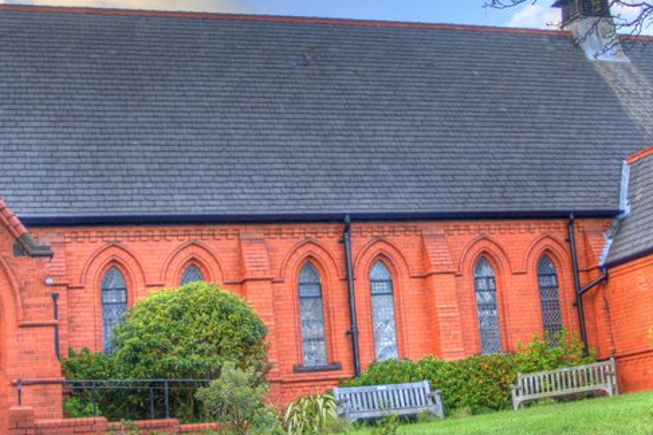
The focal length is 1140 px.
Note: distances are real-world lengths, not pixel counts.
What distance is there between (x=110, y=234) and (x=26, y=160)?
2710 millimetres

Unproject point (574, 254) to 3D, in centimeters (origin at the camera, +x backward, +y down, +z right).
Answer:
(-2841, 92, 621)

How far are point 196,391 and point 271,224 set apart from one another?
24.4ft

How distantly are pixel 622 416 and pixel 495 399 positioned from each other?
12.2m

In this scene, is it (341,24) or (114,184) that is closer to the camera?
(114,184)

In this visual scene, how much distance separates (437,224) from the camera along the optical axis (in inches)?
1100

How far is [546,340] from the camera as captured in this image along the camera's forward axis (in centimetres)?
2759

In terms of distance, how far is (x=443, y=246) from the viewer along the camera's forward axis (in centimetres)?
2768

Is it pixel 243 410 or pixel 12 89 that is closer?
pixel 243 410

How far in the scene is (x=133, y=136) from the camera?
90.4 feet

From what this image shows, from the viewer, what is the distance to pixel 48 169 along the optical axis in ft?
85.8

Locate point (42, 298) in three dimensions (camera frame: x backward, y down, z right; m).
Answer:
(-20.07, 1.39, -4.89)

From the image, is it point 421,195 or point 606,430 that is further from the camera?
point 421,195

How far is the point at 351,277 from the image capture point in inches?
1062

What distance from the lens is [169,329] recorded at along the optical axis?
22058 mm

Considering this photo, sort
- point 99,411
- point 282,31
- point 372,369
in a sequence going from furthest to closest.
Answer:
point 282,31 → point 372,369 → point 99,411

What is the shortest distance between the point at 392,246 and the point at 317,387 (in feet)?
13.0

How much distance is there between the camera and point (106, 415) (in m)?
21.7

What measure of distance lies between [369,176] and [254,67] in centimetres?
506

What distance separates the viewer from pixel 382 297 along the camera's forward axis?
27.6m

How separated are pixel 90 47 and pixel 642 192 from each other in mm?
14760

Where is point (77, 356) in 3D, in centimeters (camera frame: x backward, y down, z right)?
(-2401, 285, -513)

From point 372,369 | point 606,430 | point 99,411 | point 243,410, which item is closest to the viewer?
point 606,430
